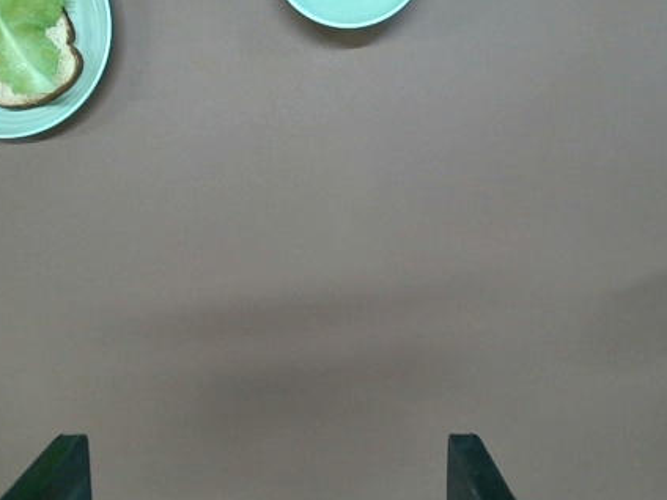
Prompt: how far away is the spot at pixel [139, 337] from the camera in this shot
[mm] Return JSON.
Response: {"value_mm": 583}

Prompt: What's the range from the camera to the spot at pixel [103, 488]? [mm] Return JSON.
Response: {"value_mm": 605}

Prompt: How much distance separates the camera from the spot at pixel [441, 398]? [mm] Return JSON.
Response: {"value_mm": 607}

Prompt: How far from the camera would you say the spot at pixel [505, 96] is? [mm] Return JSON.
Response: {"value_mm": 565}

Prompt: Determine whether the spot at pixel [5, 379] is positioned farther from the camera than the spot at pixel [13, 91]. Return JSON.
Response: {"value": true}

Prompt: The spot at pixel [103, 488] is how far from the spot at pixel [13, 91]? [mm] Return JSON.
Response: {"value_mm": 388}

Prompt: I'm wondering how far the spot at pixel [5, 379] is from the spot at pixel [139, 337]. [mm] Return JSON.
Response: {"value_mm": 139}

